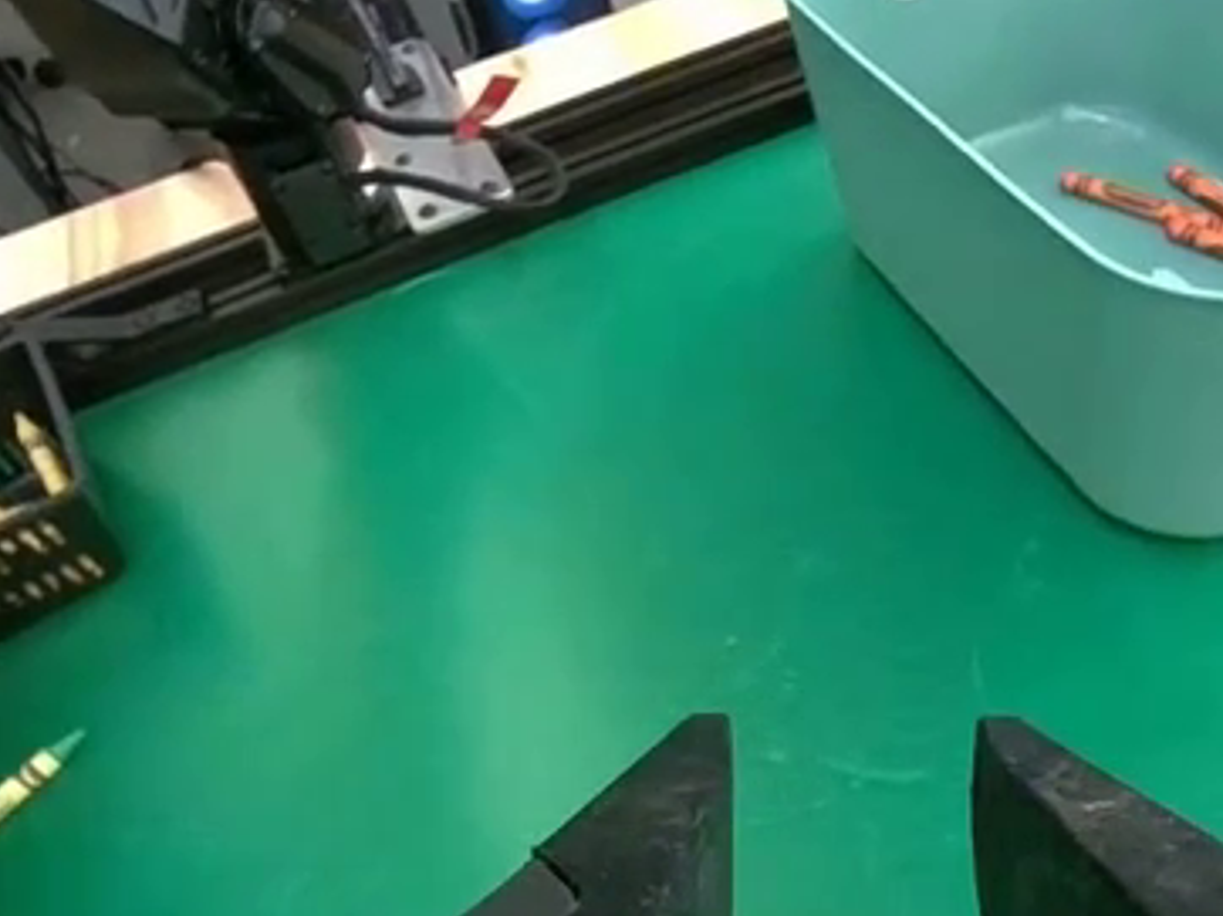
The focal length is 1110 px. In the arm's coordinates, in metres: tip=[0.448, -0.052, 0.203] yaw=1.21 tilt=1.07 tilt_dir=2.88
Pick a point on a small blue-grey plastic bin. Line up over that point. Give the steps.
Small blue-grey plastic bin: at (1217, 390)
Where the gripper would land: below the image
Offset right in the image ≈ 0.091 m
Offset up in the image ≈ 0.172 m
Image right, in the arm's axes = (cos(yaw), sin(yaw)) = (cos(1.21), sin(1.21)) = (0.353, 0.936)
Image up, in the arm's axes = (-sin(yaw), cos(yaw)) = (-0.936, 0.353)
Move = offset right × image right + offset up × image up = 0.091 × (0.353, 0.936) + 0.172 × (-0.936, 0.353) = (-0.129, 0.146) m
Target = tip + move = (0.448, -0.052) + (-0.129, 0.146) = (0.319, 0.094) m
Distance to move = √((-0.129)² + 0.146²) = 0.195 m
Lined up to begin with (within 0.02 m)? 0.195 ≥ 0.02, so no
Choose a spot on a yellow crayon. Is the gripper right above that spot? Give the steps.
Yellow crayon: at (45, 765)
Where the gripper would land: below the image
Offset right in the image ≈ -0.296 m
Offset up in the image ≈ 0.141 m
Image right, in the arm's axes = (cos(yaw), sin(yaw)) = (cos(1.21), sin(1.21)) = (0.353, 0.936)
Image up, in the arm's axes = (-sin(yaw), cos(yaw)) = (-0.936, 0.353)
Move = offset right × image right + offset up × image up = -0.296 × (0.353, 0.936) + 0.141 × (-0.936, 0.353) = (-0.236, -0.227) m
Target = tip + move = (0.448, -0.052) + (-0.236, -0.227) = (0.212, -0.279) m
Distance to move = √((-0.236)² + (-0.227)²) = 0.327 m
Lined up (within 0.02 m)? 0.327 ≥ 0.02, so no
